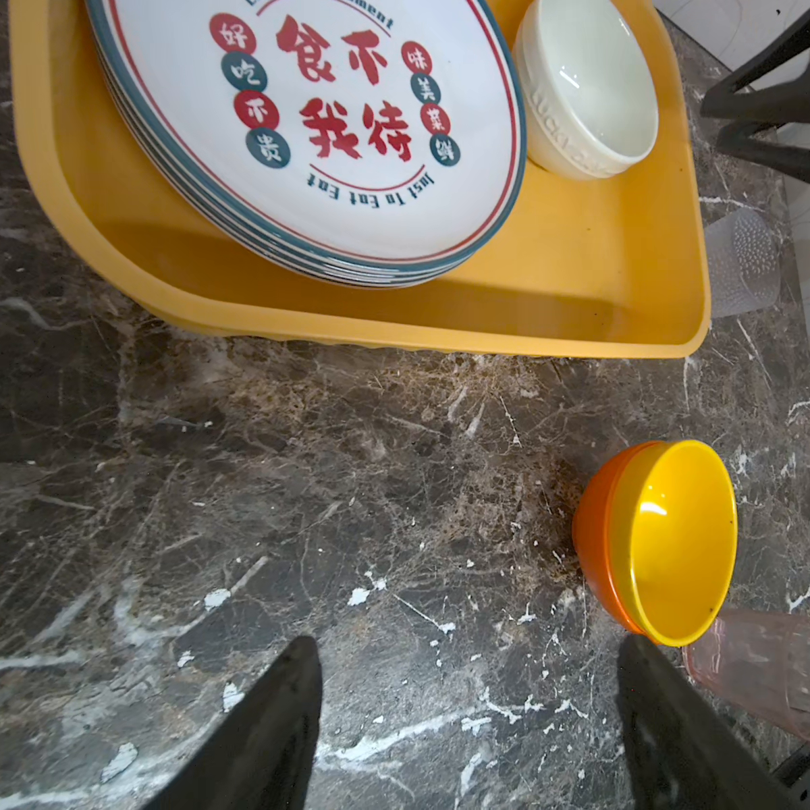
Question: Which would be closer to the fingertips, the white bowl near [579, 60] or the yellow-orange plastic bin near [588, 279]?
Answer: yellow-orange plastic bin

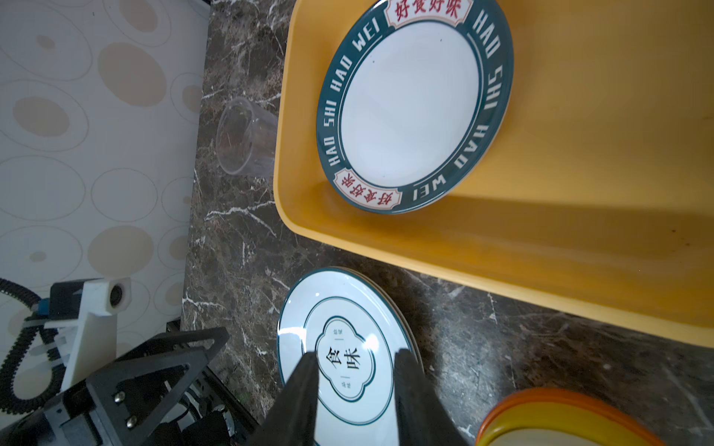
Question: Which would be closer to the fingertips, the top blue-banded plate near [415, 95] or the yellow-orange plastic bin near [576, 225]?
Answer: yellow-orange plastic bin

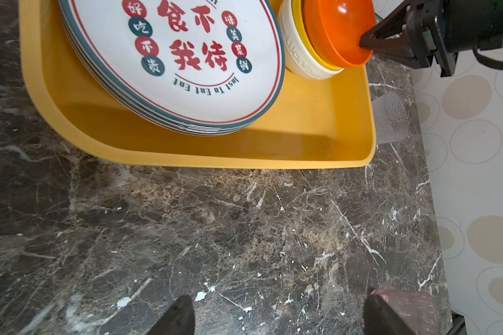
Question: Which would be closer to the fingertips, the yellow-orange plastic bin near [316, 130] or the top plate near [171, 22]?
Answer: top plate

